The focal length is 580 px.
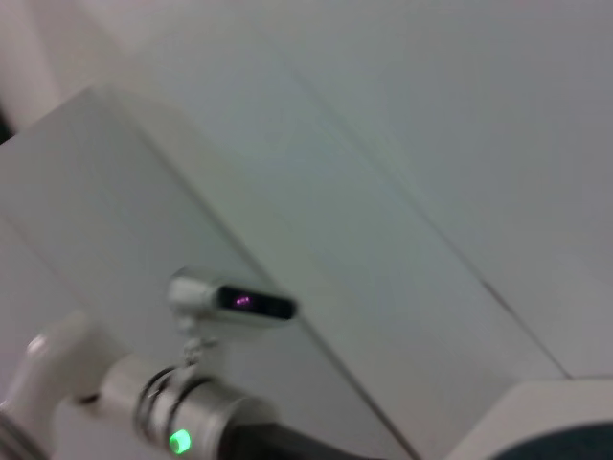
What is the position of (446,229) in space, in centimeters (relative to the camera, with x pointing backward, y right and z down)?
(-66.6, 15.3, -0.2)

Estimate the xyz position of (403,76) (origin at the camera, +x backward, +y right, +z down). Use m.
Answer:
(-0.534, 0.083, -0.142)

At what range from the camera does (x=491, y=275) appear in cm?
65.7

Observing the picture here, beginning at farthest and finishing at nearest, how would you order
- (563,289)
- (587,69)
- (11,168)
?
(11,168)
(563,289)
(587,69)

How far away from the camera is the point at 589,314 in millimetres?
573

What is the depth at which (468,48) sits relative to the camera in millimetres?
454

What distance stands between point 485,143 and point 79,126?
103.0 cm

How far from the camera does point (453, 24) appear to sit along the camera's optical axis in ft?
1.470

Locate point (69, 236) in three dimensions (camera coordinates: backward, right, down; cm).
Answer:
(-126.5, -52.7, 1.0)

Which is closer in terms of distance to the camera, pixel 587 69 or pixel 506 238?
pixel 587 69

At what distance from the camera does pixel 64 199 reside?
4.169ft

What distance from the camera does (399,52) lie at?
515mm

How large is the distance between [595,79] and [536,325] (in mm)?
342

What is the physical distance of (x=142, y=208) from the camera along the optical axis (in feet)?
4.192

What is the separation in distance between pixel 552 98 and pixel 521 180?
0.332 feet

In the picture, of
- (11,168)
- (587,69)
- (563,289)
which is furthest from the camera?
(11,168)

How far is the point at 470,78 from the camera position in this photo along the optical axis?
0.475 metres

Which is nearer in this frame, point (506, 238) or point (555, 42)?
point (555, 42)

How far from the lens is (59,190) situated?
50.05 inches

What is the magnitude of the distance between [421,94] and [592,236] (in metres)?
0.192

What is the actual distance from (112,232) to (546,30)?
3.502 ft

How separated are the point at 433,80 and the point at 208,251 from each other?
85.9 cm

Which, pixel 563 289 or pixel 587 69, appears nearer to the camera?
pixel 587 69
